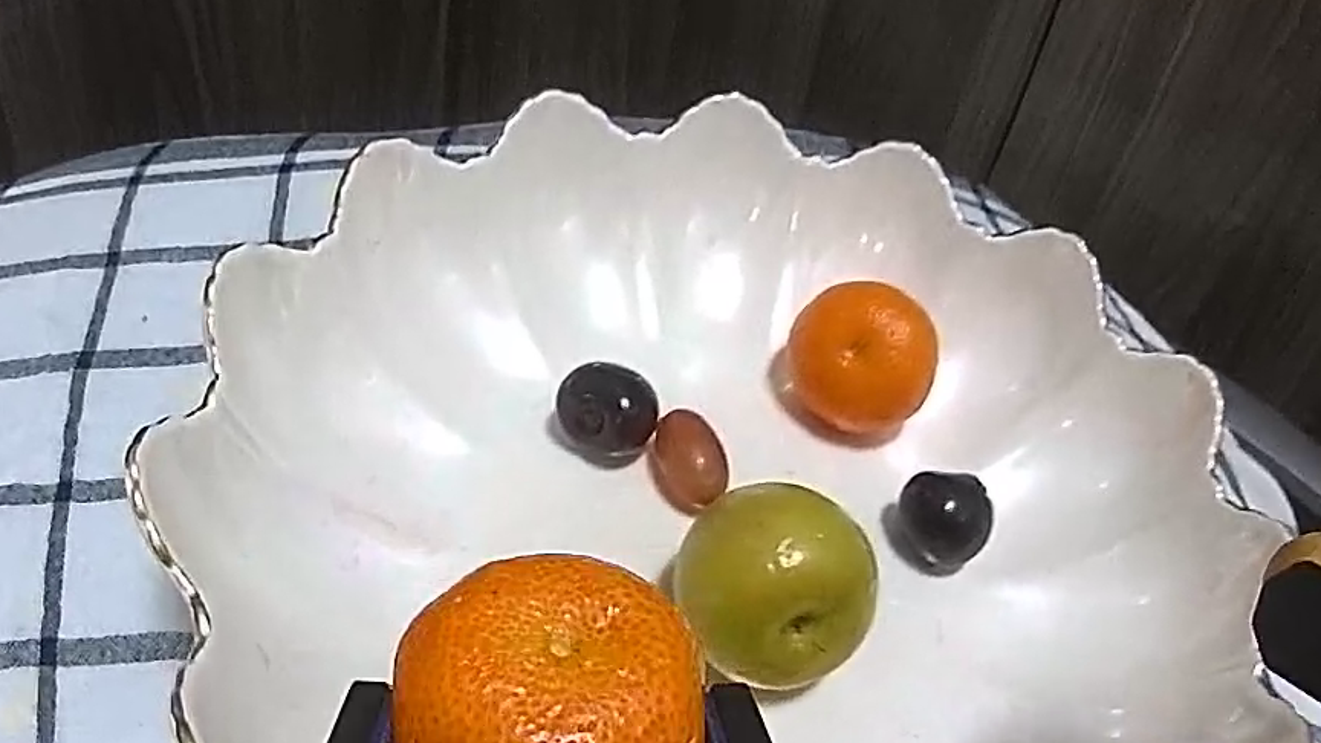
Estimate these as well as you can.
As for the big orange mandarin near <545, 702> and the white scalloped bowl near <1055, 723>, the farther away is the white scalloped bowl.
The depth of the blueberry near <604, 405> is 25.5 centimeters.
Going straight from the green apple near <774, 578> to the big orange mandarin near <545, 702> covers 10.7 centimeters.
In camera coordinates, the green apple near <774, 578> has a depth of 19.8 centimeters.
